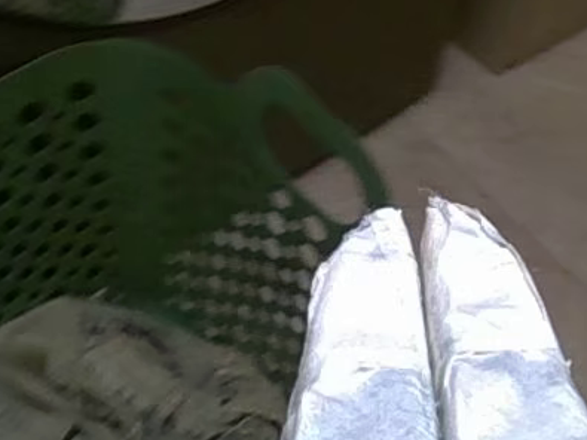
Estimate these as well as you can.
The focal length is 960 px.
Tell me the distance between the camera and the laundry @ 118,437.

77.4 cm

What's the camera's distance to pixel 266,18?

83.5 cm

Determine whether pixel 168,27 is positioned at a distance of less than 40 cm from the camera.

no

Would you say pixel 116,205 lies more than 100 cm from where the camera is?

no

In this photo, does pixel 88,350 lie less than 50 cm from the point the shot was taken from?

no

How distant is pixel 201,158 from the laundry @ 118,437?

23.7 cm

